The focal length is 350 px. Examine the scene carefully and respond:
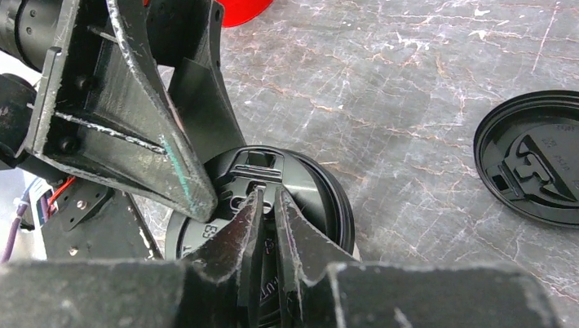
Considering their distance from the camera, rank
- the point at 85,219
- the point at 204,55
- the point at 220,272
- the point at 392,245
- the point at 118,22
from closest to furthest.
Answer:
the point at 220,272 → the point at 118,22 → the point at 204,55 → the point at 392,245 → the point at 85,219

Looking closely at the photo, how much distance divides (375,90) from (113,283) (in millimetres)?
304

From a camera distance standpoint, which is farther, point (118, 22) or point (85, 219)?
point (85, 219)

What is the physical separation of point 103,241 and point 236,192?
26.8cm

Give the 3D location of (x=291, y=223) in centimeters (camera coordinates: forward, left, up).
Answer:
(10.7, -0.1, -1.8)

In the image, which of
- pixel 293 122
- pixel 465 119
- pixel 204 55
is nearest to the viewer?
pixel 204 55

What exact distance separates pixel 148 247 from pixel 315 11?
309mm

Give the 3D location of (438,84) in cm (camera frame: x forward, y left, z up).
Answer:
(29.0, -12.0, 6.5)

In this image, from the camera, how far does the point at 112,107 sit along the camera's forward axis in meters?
0.15

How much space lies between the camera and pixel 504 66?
0.900 feet

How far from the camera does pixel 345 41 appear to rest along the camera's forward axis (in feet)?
1.17

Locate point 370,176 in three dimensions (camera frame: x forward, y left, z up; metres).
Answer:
(0.276, -0.062, -0.010)

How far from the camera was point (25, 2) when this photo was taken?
0.17m

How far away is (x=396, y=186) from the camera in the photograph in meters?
0.26

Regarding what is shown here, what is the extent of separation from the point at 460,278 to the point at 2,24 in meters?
0.23

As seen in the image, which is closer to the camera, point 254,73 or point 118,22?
point 118,22

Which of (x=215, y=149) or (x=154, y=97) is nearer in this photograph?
(x=154, y=97)

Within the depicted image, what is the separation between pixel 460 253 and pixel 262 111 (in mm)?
218

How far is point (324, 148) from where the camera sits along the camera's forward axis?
30.6 centimetres

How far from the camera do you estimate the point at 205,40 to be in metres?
0.21

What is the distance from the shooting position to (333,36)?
1.203 ft

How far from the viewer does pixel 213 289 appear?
0.146ft

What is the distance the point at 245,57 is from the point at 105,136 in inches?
11.00
